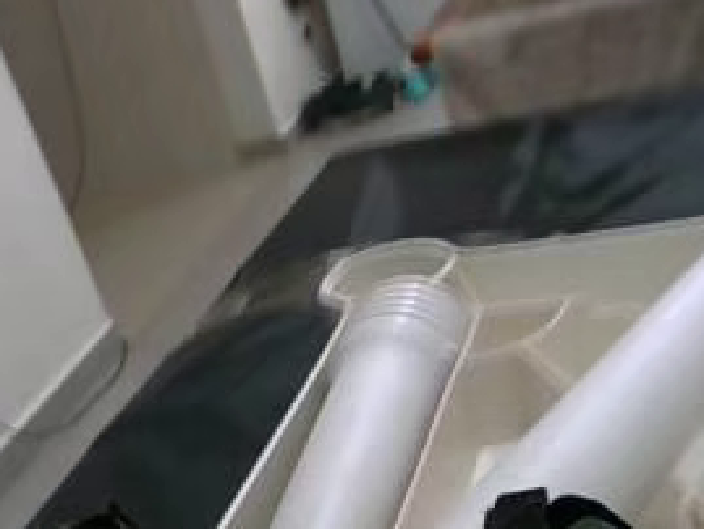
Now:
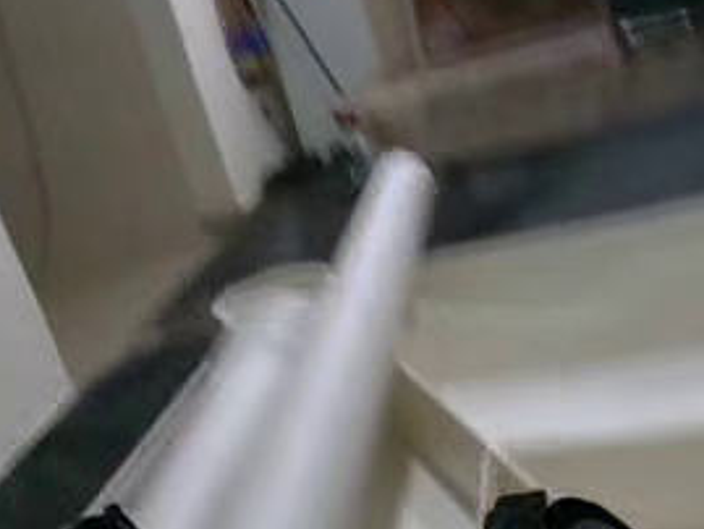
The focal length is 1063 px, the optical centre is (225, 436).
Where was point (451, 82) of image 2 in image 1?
[537, 19]
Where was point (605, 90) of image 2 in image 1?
[703, 30]
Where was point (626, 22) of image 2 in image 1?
out of view
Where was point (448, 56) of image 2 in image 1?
out of view
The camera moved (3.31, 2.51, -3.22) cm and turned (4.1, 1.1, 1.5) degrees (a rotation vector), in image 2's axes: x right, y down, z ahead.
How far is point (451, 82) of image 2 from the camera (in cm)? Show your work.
Match in image 1: (537, 19)
Lens distortion: small
Without the rotation = (537, 19) rotated by (-4.1, -1.1, -1.5) degrees = (498, 99)
Shift in x = 498 - 451 = 47 px
Pixels from centre = 498 - 225 = 273 px
Depth = (focal length * move right - pixels from centre * move ahead) / shift = (1063 * 3.31 - 273 * (-3.22)) / 47 = (3518.53 - (-879.06)) / 47 = 4397.59 / 47 = 93.6 cm
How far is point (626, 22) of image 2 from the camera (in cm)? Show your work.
Match in image 1: out of view, so can't triangulate
Depth by eye ~ 87.7 cm
